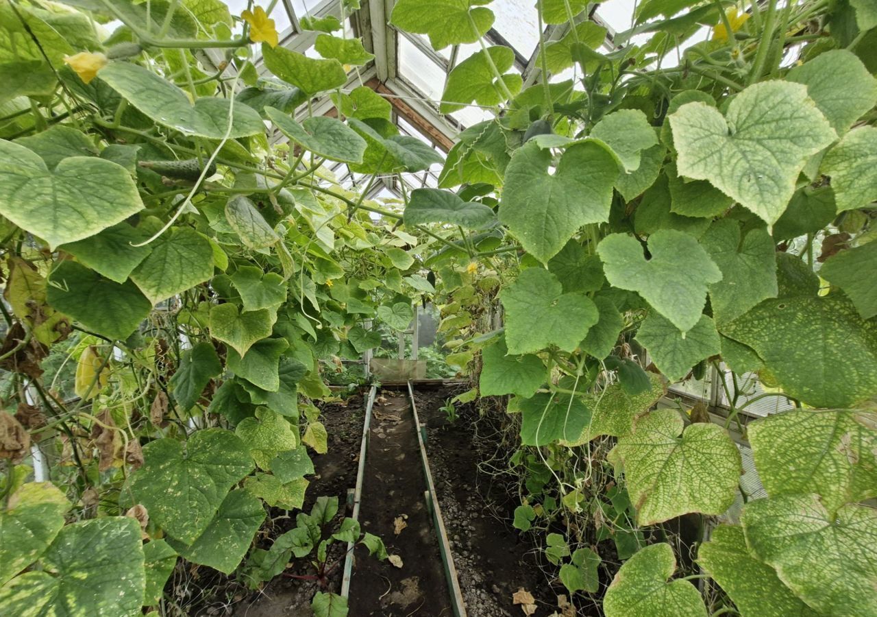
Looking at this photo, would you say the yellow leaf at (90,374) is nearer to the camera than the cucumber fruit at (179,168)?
No
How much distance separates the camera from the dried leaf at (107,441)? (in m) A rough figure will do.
0.71 metres
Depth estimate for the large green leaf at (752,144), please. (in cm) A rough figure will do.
49 centimetres
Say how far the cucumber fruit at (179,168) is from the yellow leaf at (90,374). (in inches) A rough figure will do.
20 inches
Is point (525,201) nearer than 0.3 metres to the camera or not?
No
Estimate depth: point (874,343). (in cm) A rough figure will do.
50 centimetres
